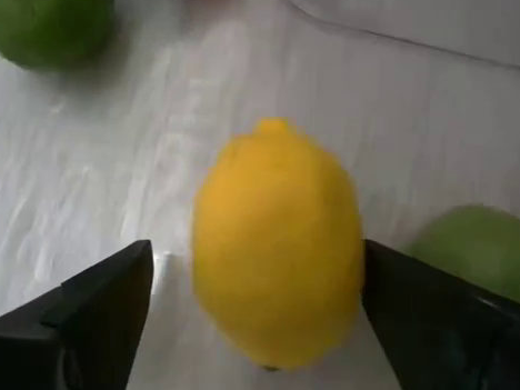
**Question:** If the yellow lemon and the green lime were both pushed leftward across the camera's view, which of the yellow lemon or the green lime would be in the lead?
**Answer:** The green lime

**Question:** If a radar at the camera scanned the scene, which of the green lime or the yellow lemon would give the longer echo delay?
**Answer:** The green lime

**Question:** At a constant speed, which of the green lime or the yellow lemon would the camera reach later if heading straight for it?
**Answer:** The green lime

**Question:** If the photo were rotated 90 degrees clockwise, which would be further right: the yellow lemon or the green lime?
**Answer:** The green lime

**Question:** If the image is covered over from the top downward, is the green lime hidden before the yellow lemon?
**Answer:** Yes

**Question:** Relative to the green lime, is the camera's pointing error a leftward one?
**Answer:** No

